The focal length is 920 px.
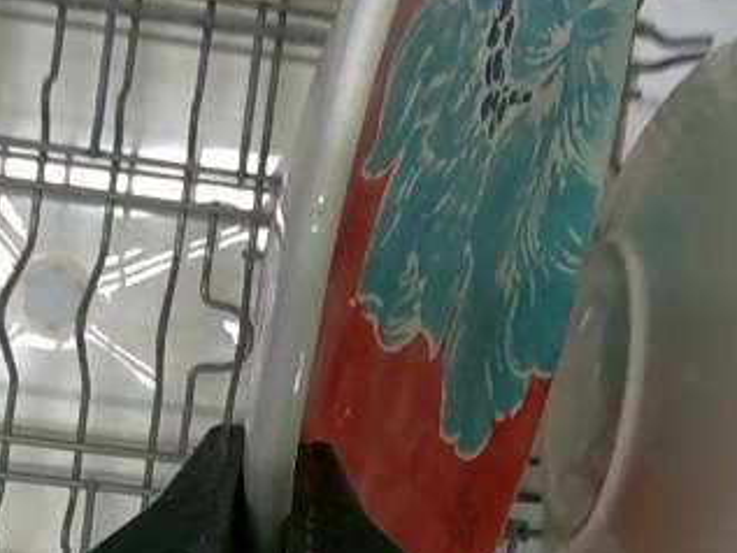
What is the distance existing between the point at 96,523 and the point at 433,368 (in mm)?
258

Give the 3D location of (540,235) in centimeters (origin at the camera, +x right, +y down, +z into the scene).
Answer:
(3.4, -0.8, 18.6)

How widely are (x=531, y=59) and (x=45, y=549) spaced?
0.299 metres

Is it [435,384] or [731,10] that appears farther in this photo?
[731,10]

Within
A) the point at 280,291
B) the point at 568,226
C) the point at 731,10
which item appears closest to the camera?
the point at 280,291

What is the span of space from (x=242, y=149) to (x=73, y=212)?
0.073 meters

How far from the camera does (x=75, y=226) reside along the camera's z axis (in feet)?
1.205

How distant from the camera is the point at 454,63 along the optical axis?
13.6cm

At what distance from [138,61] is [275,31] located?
5.7 centimetres

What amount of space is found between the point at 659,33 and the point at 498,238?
0.323 meters

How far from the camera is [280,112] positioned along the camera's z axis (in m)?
0.386

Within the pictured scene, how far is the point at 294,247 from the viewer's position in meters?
0.101

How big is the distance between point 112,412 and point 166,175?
10.0 centimetres

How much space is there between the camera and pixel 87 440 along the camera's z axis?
36.7 centimetres

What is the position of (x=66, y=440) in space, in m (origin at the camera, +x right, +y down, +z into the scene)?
(-0.124, 0.067, 0.364)

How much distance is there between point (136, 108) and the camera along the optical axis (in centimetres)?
37.3

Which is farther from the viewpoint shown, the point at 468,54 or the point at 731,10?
the point at 731,10

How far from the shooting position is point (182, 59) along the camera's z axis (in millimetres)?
378

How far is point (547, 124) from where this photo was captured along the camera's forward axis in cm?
17.6

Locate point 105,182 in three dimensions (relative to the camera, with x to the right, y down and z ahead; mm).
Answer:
(-107, -38, 370)

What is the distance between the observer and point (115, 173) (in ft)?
1.208

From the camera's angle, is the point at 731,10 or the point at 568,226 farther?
the point at 731,10

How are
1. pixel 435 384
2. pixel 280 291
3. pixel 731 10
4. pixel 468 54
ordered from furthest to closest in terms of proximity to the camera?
pixel 731 10 > pixel 435 384 > pixel 468 54 > pixel 280 291
